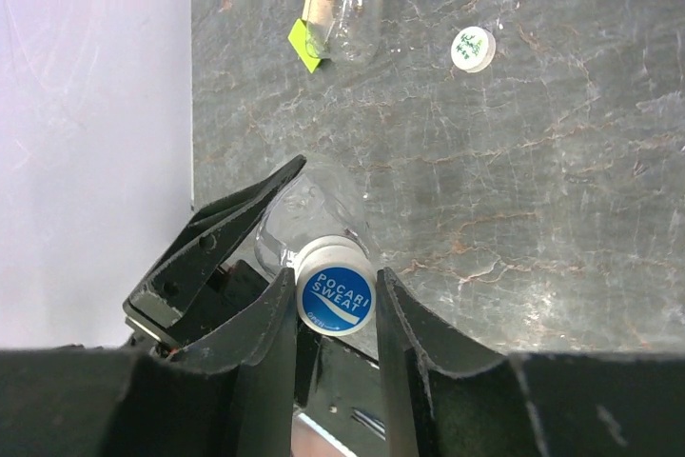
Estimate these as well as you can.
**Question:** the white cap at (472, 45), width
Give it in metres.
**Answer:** Approximately 0.031 m.

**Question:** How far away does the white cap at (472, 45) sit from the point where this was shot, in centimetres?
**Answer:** Approximately 29.1 cm.

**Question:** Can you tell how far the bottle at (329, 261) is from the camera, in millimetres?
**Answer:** Approximately 138 mm.

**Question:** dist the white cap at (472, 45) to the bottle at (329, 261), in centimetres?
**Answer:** Approximately 23.0 cm.

